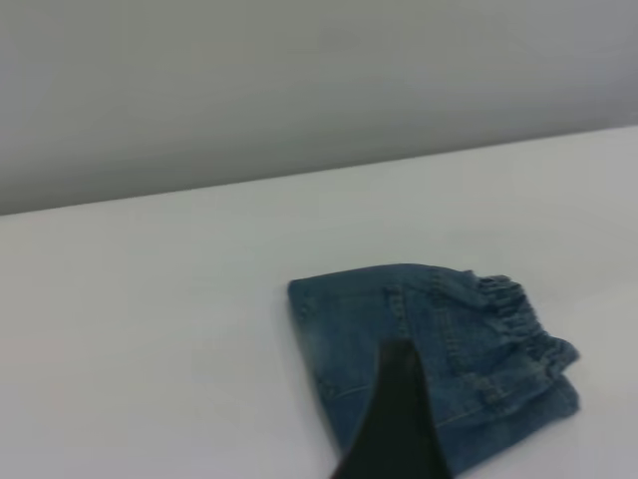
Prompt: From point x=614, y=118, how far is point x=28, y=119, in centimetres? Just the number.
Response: 98.6

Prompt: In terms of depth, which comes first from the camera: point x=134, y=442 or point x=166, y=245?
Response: point x=134, y=442

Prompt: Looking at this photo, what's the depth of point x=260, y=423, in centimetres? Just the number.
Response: 61.3

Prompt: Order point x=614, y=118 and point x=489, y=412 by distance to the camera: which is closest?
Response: point x=489, y=412

